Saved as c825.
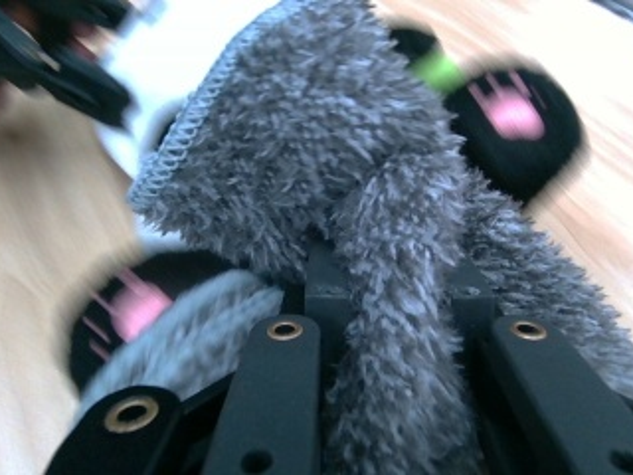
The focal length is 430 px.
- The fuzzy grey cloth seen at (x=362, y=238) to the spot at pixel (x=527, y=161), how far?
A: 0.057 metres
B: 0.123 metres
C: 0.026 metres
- A
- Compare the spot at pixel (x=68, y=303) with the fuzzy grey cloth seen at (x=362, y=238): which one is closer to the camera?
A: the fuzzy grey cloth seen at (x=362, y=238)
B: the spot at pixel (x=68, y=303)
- A
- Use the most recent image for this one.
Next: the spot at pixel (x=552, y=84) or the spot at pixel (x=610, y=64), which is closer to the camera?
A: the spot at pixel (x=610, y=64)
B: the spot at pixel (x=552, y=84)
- B
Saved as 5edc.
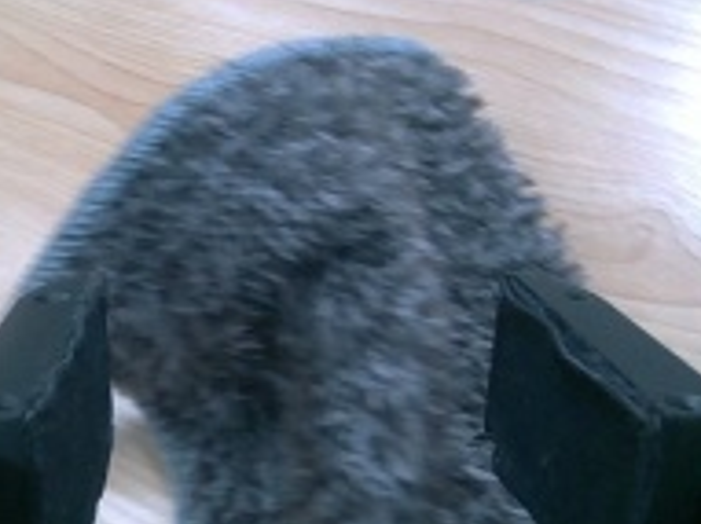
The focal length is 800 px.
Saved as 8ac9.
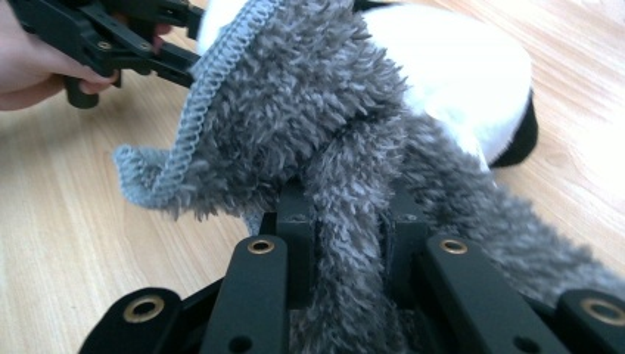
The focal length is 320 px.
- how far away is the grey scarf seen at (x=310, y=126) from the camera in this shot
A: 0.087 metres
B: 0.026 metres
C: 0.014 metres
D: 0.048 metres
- A
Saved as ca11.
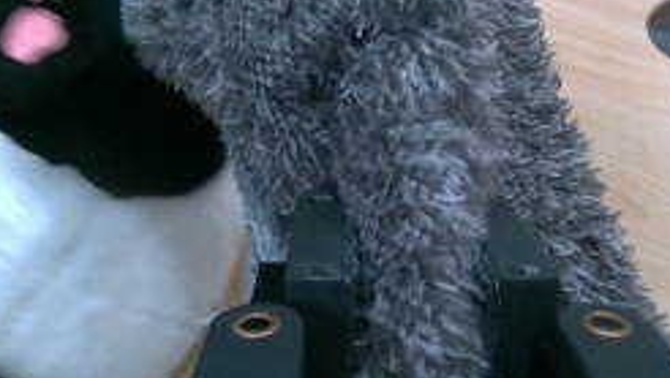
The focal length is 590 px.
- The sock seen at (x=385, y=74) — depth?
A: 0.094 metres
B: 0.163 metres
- A
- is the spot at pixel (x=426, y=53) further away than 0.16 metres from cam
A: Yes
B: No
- B
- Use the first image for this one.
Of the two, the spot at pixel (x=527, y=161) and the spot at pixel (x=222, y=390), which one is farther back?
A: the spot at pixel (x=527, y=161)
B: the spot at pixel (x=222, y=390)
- A
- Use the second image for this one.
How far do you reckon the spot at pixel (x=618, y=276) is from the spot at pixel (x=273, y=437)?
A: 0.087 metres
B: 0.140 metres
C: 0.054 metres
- A
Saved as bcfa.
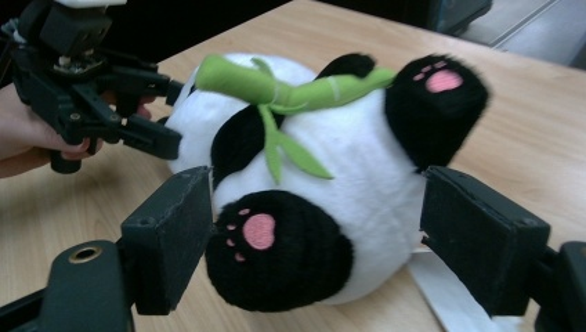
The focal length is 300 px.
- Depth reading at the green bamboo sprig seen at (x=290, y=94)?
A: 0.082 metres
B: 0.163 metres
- B
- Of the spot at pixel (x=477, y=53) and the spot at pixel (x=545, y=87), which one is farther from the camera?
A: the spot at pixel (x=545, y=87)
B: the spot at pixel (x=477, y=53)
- B
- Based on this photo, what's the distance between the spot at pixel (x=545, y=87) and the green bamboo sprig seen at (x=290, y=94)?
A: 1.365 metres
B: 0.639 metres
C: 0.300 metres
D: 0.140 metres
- C
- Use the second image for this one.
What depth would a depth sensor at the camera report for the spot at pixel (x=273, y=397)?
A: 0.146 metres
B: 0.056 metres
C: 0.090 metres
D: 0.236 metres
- A
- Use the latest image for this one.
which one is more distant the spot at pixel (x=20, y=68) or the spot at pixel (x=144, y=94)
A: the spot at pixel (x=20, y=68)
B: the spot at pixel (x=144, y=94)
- B
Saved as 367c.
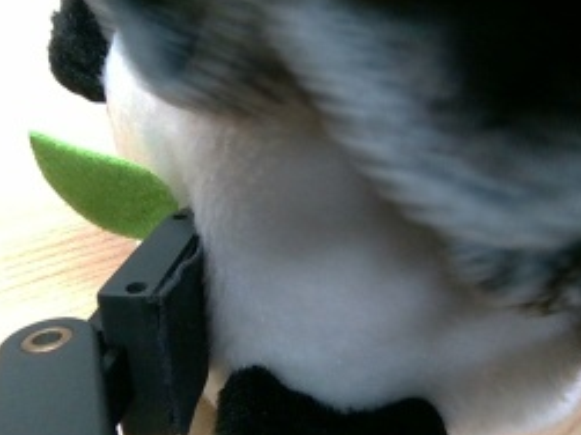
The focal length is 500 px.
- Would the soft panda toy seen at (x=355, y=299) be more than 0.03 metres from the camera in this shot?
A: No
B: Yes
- B
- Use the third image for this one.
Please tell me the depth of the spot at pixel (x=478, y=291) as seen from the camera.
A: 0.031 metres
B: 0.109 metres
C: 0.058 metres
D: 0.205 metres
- C
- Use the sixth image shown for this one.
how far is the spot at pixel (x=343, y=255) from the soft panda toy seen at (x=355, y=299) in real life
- 0.008 metres
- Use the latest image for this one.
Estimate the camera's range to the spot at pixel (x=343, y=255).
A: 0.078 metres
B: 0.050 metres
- A
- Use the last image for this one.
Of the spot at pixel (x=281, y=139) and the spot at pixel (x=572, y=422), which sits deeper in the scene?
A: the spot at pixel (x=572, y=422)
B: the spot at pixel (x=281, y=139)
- A
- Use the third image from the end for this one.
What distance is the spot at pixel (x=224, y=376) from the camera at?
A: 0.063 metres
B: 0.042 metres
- A
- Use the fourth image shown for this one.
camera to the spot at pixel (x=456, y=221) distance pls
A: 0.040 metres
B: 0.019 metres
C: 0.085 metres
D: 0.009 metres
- C
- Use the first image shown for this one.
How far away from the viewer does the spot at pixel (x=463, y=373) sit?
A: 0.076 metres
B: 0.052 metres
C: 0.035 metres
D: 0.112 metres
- A
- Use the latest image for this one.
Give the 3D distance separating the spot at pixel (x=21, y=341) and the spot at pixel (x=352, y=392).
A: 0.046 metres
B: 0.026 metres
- A
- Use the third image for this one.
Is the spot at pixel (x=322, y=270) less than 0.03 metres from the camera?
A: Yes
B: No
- B
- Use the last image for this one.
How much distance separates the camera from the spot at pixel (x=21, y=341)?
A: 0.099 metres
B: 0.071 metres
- B
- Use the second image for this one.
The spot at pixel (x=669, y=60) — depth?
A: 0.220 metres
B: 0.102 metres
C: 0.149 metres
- A
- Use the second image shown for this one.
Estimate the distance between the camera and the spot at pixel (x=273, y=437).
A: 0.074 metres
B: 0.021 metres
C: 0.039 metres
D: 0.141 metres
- D
